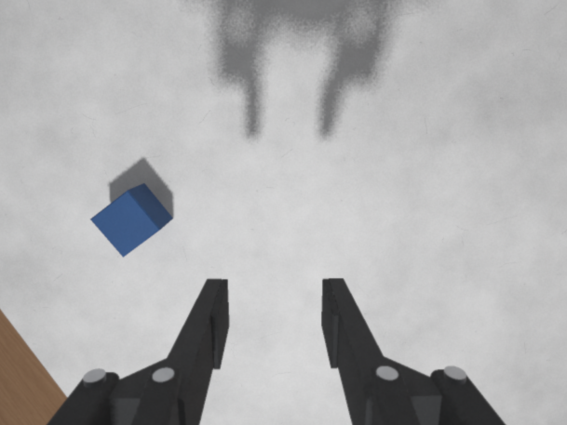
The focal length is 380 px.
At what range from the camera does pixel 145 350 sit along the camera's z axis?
26.9 centimetres

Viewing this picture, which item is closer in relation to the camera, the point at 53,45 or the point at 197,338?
the point at 197,338

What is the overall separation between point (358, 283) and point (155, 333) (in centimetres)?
14.7

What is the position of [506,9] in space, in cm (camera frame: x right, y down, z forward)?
(13.2, -12.0, 22.4)

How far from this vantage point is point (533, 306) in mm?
267

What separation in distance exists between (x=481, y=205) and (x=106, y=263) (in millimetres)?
254

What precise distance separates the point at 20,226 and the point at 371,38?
0.255 metres

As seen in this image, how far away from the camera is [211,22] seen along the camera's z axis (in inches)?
8.77

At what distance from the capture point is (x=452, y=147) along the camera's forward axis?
9.51 inches

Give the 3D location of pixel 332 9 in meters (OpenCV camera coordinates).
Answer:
(0.029, -0.120, 0.222)

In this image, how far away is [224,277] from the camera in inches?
10.16

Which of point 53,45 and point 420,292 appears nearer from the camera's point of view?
point 53,45

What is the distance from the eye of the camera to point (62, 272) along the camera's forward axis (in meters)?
0.255

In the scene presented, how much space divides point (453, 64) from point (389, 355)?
0.200 metres

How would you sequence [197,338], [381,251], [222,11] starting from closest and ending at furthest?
[197,338] → [222,11] → [381,251]

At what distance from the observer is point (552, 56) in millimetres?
231

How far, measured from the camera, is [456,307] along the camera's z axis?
266 mm
